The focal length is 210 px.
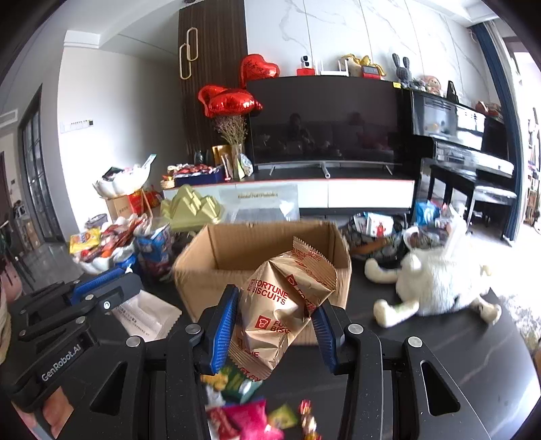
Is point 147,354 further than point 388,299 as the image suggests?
No

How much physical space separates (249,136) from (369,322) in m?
1.541

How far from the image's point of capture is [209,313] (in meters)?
0.089

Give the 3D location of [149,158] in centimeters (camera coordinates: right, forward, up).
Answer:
(-40.1, 55.5, 23.8)

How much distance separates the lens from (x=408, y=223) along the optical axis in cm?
138.7

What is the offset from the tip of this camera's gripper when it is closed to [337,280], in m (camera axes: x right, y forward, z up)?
(0.073, 0.099, -0.018)

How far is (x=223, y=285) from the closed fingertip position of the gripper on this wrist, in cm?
13.4

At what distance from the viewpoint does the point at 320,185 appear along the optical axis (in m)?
1.353

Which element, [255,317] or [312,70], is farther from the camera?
[312,70]

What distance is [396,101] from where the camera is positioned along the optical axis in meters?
1.193

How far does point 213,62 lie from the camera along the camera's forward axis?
4.244 feet

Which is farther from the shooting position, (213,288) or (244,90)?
(244,90)

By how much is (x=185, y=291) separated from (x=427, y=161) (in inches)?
62.06

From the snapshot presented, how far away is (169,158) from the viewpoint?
299.0cm

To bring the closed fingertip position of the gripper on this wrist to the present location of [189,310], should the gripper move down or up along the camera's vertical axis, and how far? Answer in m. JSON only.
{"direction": "down", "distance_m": 0.080}

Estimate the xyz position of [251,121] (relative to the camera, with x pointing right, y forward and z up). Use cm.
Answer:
(-17.7, 145.2, 87.0)

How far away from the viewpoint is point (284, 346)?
3.76 inches

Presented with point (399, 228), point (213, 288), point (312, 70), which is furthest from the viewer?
point (312, 70)

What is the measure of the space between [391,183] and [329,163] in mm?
524

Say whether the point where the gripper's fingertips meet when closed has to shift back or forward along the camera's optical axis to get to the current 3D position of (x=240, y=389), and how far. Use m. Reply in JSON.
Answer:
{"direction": "forward", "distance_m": 0.093}

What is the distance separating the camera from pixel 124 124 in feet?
6.219

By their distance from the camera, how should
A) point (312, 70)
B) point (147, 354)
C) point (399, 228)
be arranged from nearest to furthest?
point (147, 354)
point (399, 228)
point (312, 70)

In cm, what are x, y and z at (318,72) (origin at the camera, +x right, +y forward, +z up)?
(34.2, 121.9, 121.8)

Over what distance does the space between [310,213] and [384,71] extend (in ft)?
4.631

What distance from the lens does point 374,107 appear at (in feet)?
4.154

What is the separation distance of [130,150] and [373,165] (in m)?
2.830

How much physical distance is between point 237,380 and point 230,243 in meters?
0.242
